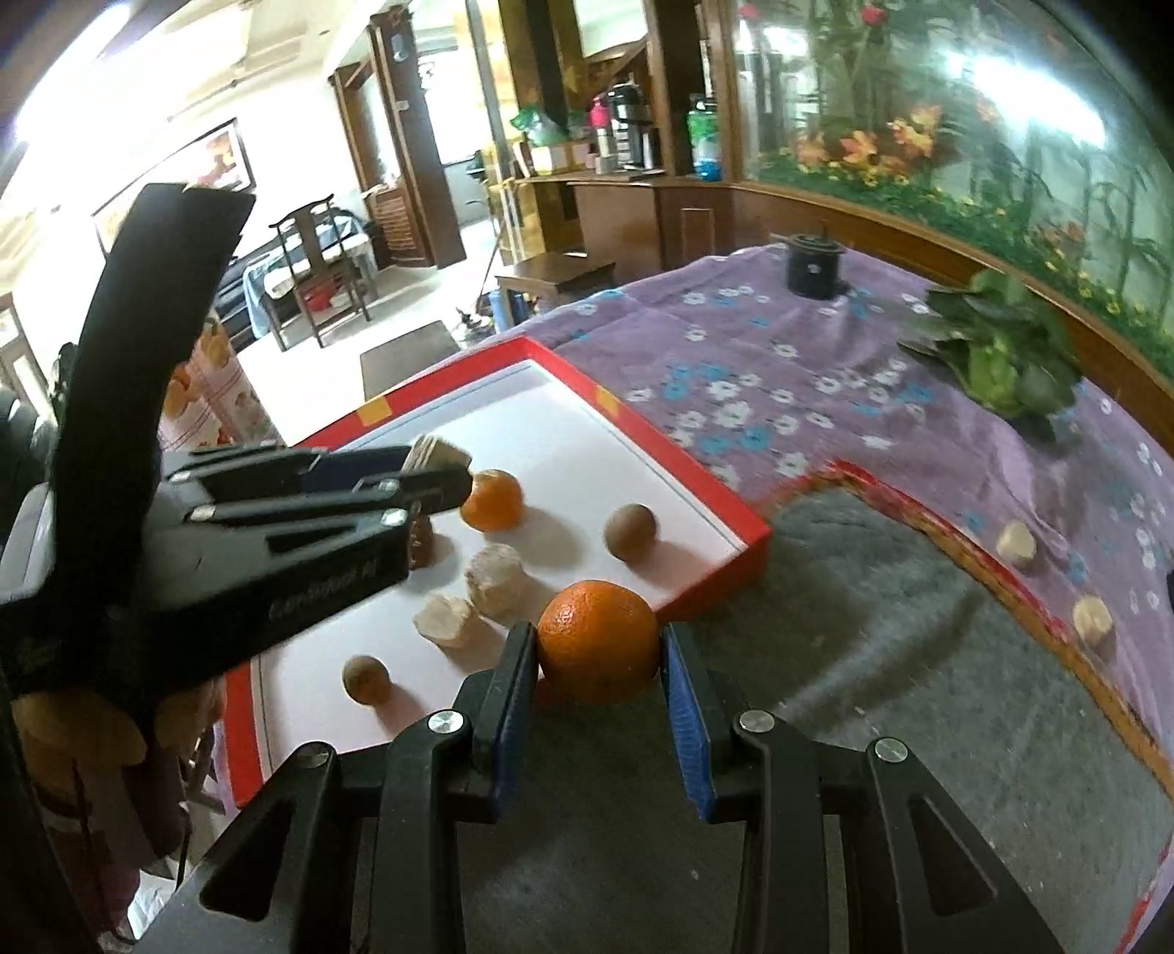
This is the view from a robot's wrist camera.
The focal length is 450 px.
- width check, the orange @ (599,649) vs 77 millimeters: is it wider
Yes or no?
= no
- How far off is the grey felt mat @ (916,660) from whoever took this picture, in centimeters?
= 15.6
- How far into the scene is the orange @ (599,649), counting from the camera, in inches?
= 4.2
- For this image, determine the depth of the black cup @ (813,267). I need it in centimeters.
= 37.7
